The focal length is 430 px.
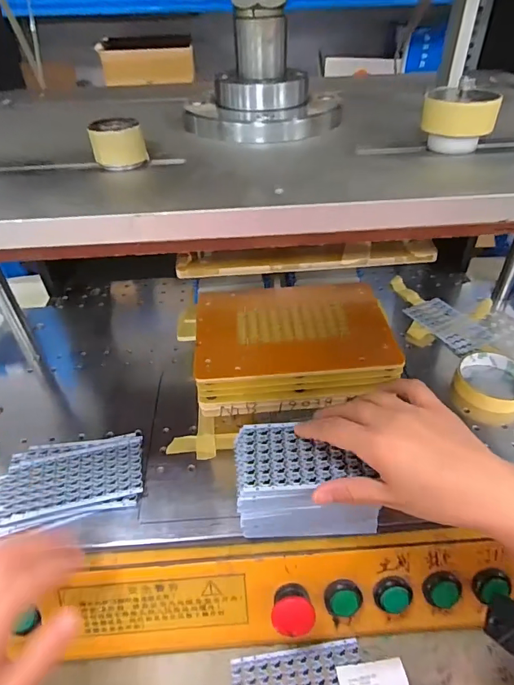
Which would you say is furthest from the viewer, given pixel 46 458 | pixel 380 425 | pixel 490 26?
pixel 490 26

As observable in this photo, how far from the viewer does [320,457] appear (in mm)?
338

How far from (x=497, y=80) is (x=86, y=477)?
611 millimetres

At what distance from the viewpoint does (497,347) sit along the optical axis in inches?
21.95

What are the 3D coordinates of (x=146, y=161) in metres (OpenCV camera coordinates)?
(-0.077, -0.125, 0.319)

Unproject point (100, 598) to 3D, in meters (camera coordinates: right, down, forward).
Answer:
(-0.132, 0.217, 0.350)

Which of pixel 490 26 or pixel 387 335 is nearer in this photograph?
pixel 387 335

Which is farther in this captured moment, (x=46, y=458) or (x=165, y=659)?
(x=46, y=458)

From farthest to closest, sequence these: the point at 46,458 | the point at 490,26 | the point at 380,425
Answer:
the point at 490,26 → the point at 46,458 → the point at 380,425

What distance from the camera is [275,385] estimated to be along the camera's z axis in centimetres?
41.7

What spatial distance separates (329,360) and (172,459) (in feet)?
0.610

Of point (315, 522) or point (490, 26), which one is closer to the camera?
point (315, 522)

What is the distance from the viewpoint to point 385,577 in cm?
35.4

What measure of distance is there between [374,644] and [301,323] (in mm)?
311

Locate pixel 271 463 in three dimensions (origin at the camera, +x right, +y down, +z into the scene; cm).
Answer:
(1.2, 9.7, 33.5)

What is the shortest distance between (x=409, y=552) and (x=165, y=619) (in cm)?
21.8

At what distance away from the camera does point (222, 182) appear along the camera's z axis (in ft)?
0.946

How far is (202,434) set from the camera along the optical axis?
0.457 meters

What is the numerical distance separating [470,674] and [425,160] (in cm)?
41.6

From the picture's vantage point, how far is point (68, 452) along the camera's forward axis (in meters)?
0.434

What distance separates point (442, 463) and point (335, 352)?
179 mm

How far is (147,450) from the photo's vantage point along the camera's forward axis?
43.8 cm

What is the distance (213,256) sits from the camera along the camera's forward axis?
34.0 centimetres
